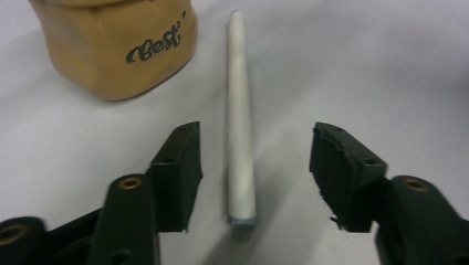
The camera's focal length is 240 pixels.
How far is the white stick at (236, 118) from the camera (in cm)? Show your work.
True size: about 1.3 cm
Edge pixels: (227, 118), (250, 118)
Size in the image = 250 - 227 = 23 px
Distance = focal length * true size / size in the image = 240 * 1.3 / 23 = 13.6 cm
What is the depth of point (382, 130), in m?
0.148
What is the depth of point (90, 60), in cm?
11.0
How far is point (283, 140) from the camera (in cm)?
13.9
